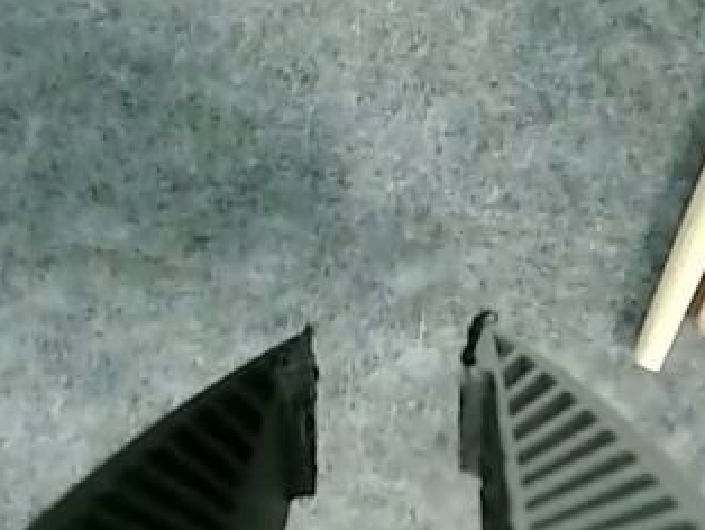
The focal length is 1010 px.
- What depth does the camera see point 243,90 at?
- 15.1 cm
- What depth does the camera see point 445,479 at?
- 15.8 cm
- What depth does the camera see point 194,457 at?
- 10.8 cm
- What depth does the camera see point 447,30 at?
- 14.6 cm
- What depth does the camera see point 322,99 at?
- 15.0 cm
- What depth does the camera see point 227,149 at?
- 15.3 cm
